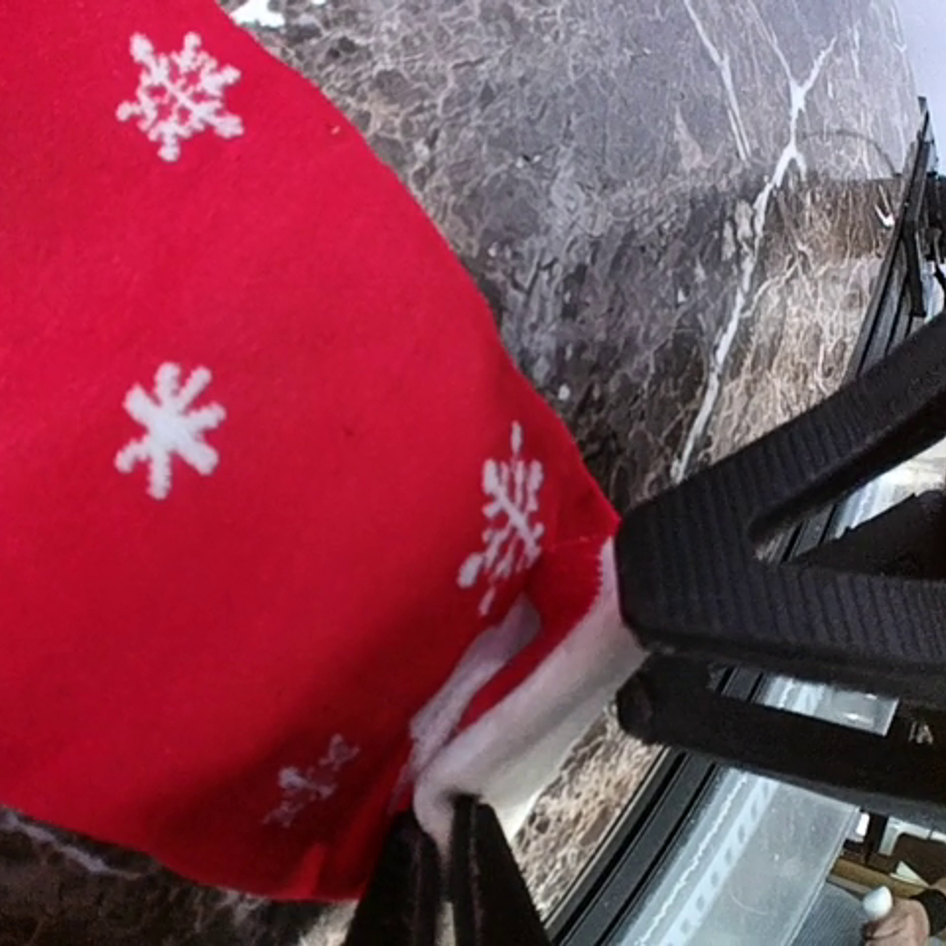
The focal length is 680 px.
- For the next grasp on the red fabric @ (180,669), shift left or shift right?
1) right
2) left
- 2
